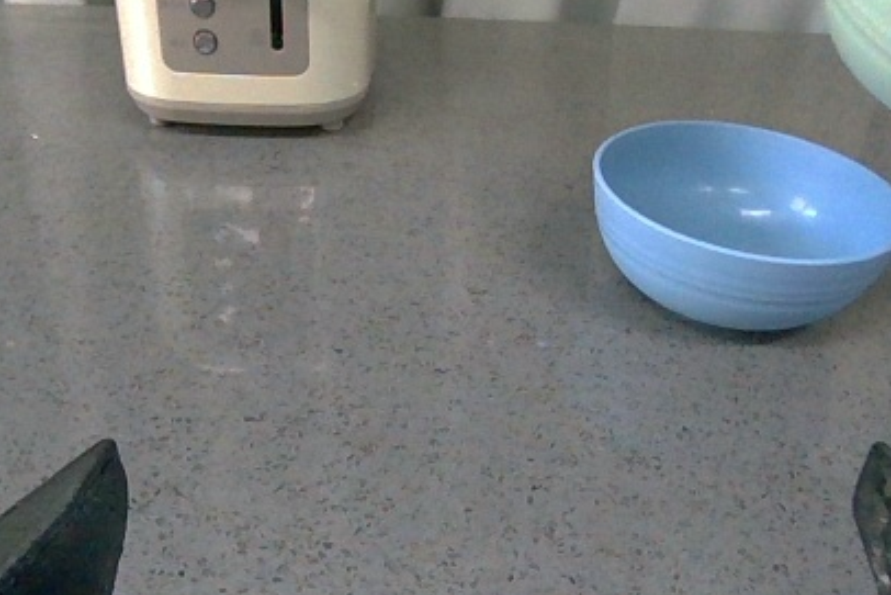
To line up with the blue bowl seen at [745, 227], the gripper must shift right.
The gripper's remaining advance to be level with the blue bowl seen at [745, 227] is 12.4 inches.
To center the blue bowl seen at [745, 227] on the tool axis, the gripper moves 6.4 inches to the right and 4.8 inches down.
